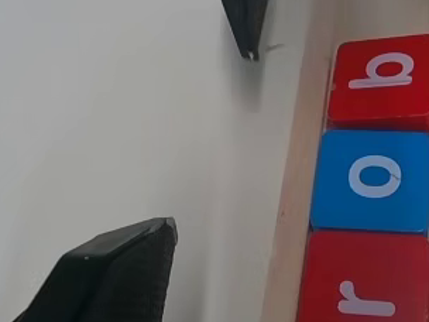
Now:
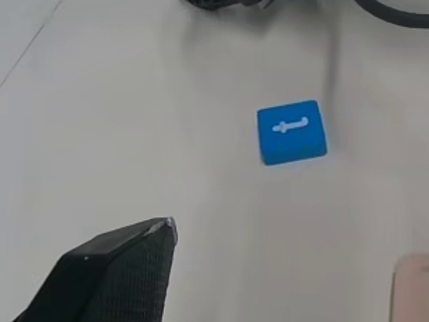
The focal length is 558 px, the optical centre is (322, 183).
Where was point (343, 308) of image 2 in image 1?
hidden
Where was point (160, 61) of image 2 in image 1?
out of view
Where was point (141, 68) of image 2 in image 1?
out of view
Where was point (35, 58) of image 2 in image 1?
out of view
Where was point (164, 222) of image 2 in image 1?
on the gripper
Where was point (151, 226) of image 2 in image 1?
on the gripper
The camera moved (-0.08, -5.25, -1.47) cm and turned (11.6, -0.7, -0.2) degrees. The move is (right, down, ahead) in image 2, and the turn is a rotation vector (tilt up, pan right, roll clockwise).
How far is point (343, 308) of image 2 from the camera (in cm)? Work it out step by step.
Match in image 1: hidden, so can't triangulate
Estimated depth ≈ 23.4 cm
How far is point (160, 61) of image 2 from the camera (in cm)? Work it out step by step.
Match in image 1: out of view, so can't triangulate
Estimated depth ≈ 35.4 cm
